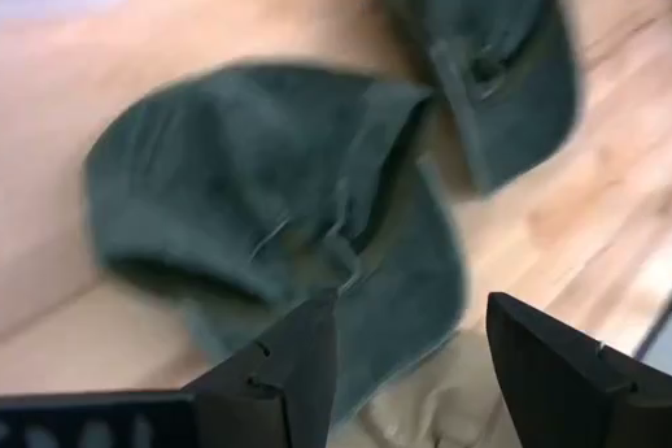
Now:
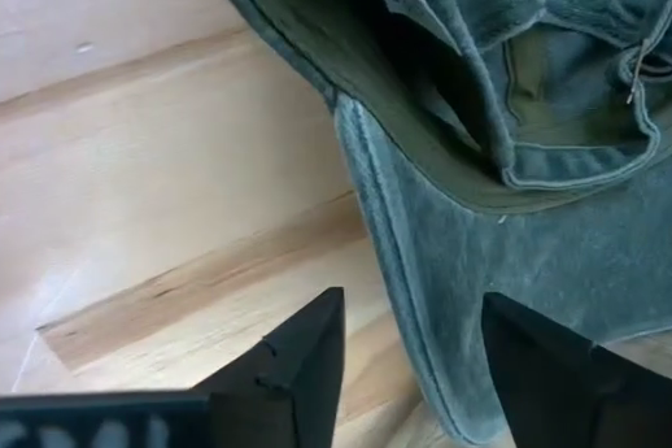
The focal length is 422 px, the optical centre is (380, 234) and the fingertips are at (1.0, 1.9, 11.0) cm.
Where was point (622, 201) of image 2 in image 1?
[358, 299]
